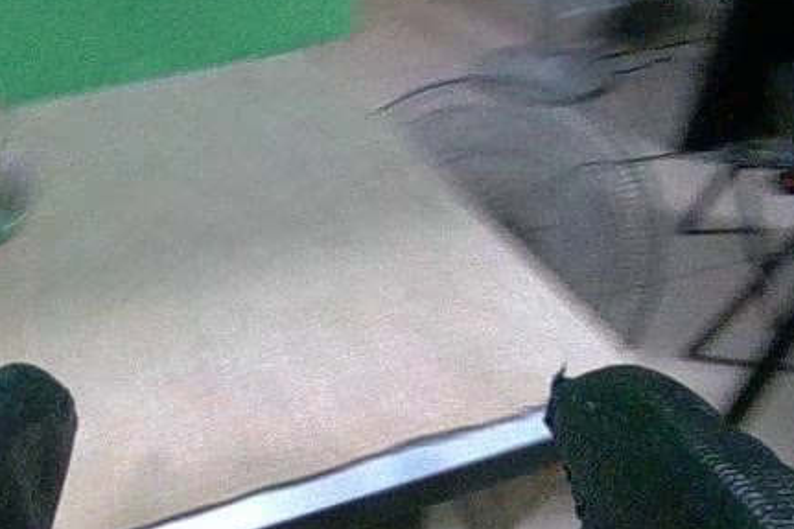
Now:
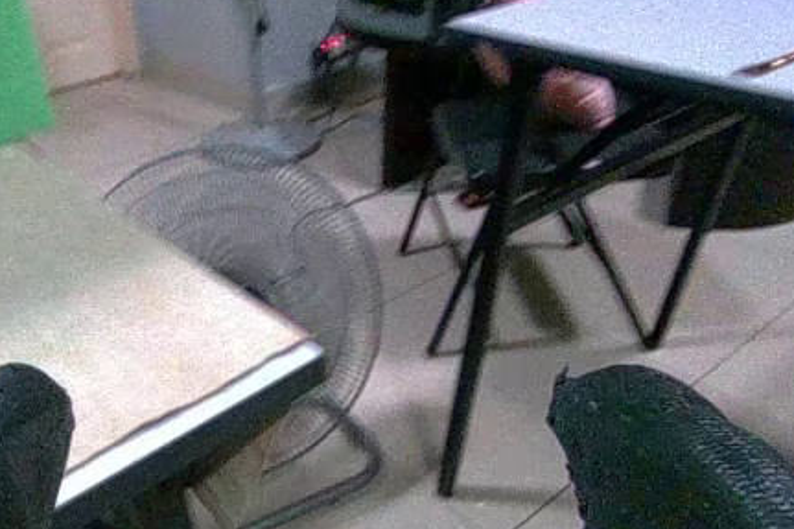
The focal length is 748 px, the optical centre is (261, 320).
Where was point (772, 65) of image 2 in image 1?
out of view
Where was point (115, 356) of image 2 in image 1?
[389, 337]
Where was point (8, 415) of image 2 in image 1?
on the gripper
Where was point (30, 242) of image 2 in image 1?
[309, 171]
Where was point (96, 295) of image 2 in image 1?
[376, 253]
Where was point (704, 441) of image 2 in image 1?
on the gripper
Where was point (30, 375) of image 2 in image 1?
on the gripper
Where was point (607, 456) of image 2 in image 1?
on the gripper
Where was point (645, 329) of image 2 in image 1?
out of view
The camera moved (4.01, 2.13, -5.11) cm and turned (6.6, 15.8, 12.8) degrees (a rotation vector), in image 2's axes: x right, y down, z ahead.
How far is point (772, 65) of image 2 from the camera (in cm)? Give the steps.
Match in image 1: out of view, so can't triangulate
Depth ≈ 55.8 cm
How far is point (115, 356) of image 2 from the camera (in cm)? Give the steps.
Match in image 1: (389, 337)
Lens distortion: small
Without the rotation = (389, 337) rotated by (-6.6, -15.8, -12.8) degrees = (193, 417)
Shift in x = 193 - 115 = 78 px
Pixels from centre = 193 - 261 = -68 px
Depth = (focal length × move right - pixels from centre × move ahead) / shift = (748 × 4.01 - (-68) × (-5.11)) / 78 = (2999.48 - 347.48) / 78 = 2652 / 78 = 34.0 cm
